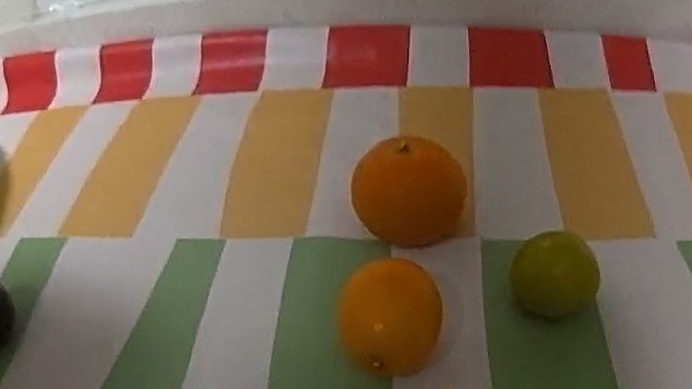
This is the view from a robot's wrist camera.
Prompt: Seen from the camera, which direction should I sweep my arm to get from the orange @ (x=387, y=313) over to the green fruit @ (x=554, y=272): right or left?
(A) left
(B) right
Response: (B) right

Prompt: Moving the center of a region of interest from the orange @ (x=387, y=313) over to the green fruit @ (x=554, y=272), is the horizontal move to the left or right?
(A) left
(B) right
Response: (B) right

